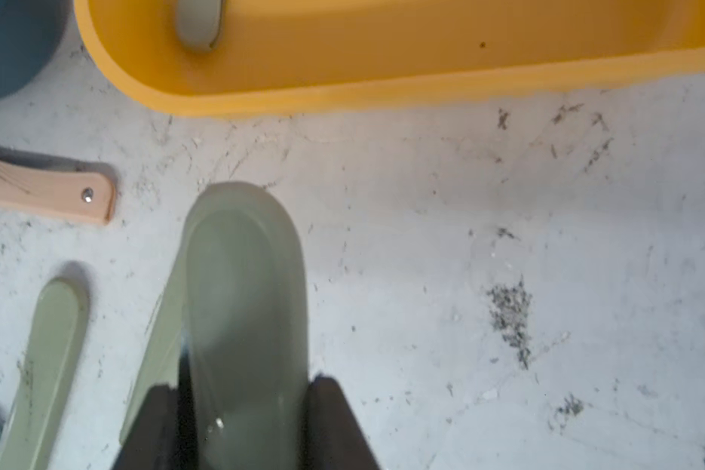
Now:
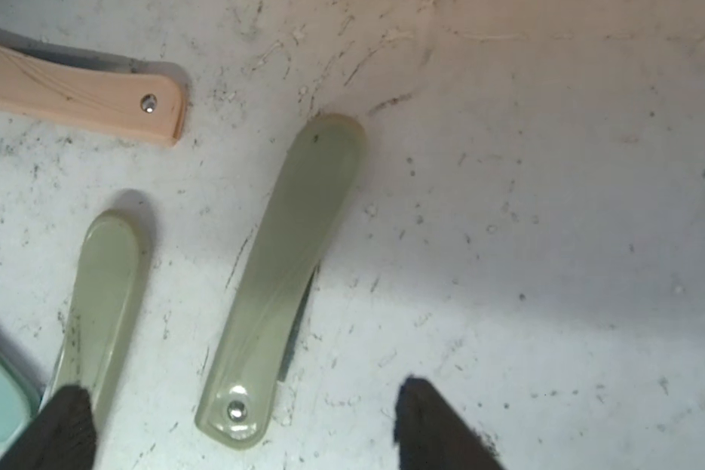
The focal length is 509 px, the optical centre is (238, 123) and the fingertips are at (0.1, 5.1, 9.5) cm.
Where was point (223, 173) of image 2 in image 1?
[143, 245]
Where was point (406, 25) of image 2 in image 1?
[271, 132]
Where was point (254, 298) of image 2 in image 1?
[165, 341]
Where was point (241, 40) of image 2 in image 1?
[157, 144]
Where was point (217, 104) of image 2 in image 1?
[139, 193]
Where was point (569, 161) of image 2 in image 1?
[382, 227]
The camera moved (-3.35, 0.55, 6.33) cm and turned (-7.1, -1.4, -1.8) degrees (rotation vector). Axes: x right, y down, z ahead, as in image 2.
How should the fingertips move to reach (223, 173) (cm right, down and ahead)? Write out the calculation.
Match in image 1: (143, 245)
Lens distortion: small
Corrected for the turn = (143, 245) rotated by (7.1, 1.4, 1.8) degrees = (155, 177)
Shift in x = 155 - 223 = -68 px
Pixels from centre = 155 - 238 = -83 px
Depth = (focal length × move right - pixels from centre × move ahead) / shift = (509 × (-3.35) - (-83) × 6.33) / (-68) = (-1705.15 - (-525.39)) / (-68) = -1179.76 / (-68) = 17.3 cm
Right of the camera = (x - centre x) × depth / focal length = (223 - 238) × 17.3 / 509 = -0.5 cm
Down from the camera = (y - centre y) × depth / focal length = (173 - 123) × 17.3 / 509 = 1.7 cm
Offset = (right, down, depth) - fingertips = (-0.5, 1.7, 17.3) - (0.1, 5.1, 9.5) = (-0.6, -3.4, 7.8) cm
Would closing now pinch that exact spot? no
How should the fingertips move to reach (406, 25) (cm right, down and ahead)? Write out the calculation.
Match in image 1: (271, 132)
Lens distortion: small
Corrected for the turn = (271, 132) rotated by (7.1, 1.4, 1.8) degrees = (284, 70)
Shift in x = 284 - 406 = -122 px
Pixels from centre = 284 - 238 = 46 px
Depth = (focal length × move right - pixels from centre × move ahead) / shift = (509 × (-3.35) - 46 × 6.33) / (-122) = (-1705.15 - 291.18) / (-122) = -1996.33 / (-122) = 16.4 cm
Right of the camera ≈ 5.4 cm
Down from the camera ≈ -3.0 cm
Offset = (right, down, depth) - fingertips = (5.4, -3.0, 16.4) - (0.1, 5.1, 9.5) = (5.3, -8.1, 6.9) cm
Would closing now pinch that exact spot? no
